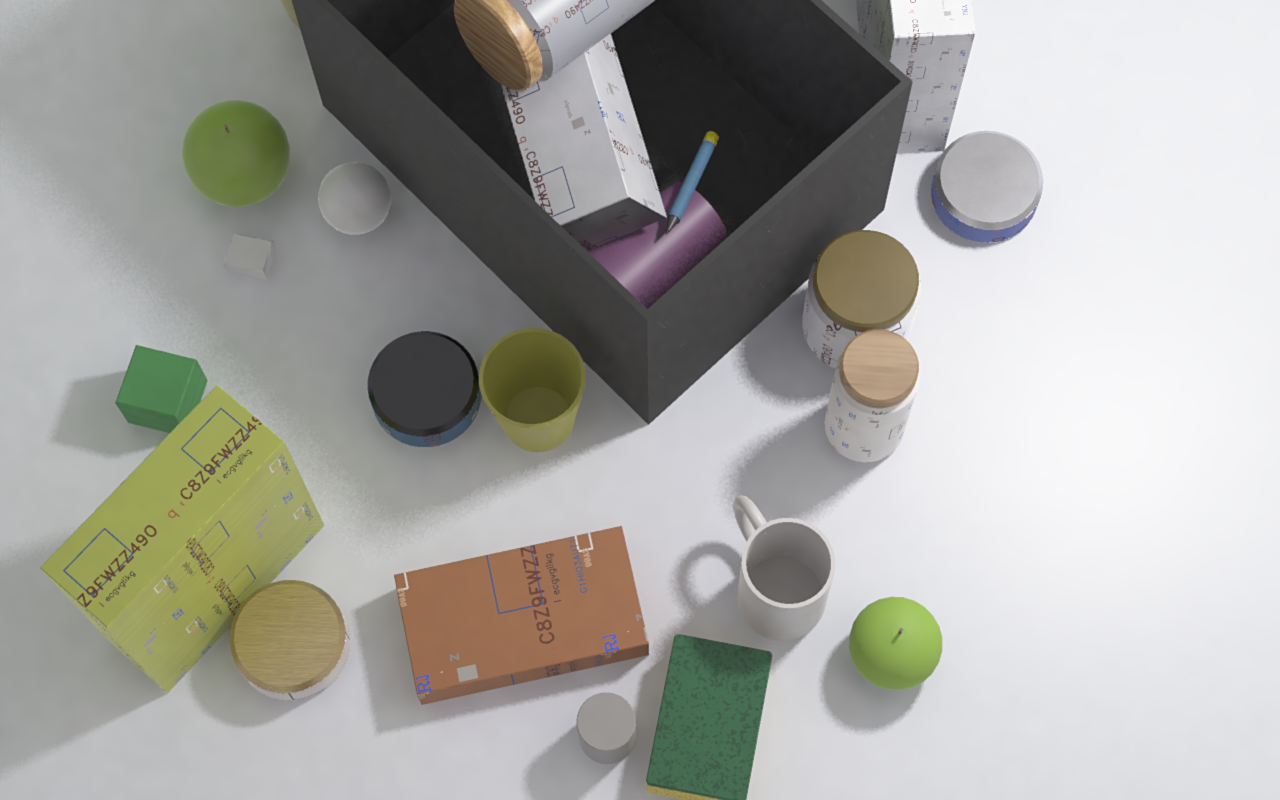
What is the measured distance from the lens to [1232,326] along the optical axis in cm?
181.2

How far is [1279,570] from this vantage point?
1.747m

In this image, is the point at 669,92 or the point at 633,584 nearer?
the point at 633,584

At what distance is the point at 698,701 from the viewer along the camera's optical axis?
167.9 centimetres

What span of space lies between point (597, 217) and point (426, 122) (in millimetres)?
141

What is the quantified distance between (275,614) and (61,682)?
171 mm

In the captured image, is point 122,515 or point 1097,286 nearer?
point 122,515

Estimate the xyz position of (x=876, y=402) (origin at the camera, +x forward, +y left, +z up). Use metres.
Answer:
(1.651, -0.168, -0.002)

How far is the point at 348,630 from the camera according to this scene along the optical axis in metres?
1.729

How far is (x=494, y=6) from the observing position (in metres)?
1.631

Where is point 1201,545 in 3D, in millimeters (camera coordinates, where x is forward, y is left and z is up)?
(1754, -423, -110)

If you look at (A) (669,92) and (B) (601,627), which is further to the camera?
(A) (669,92)

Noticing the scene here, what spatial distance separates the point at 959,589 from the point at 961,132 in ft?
1.245

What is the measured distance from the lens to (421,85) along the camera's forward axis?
6.183 feet

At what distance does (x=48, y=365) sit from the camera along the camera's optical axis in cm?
180.9

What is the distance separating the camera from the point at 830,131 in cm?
180.5

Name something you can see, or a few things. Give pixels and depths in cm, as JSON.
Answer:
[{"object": "cup", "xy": [533, 387], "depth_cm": 179.6}]

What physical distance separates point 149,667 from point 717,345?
48.3 centimetres
